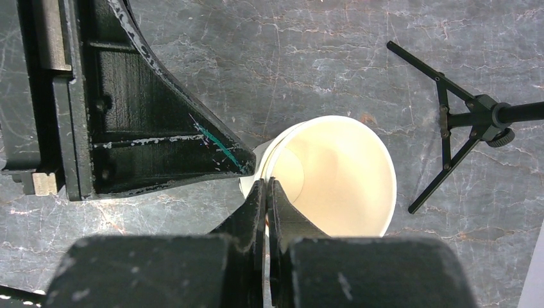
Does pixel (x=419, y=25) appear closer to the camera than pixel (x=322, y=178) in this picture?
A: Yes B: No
B
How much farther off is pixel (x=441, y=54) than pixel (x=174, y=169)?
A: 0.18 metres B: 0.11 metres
A
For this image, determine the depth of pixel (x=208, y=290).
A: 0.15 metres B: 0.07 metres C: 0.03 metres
C
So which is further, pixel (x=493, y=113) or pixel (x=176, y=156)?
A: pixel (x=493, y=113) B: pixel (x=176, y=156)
A
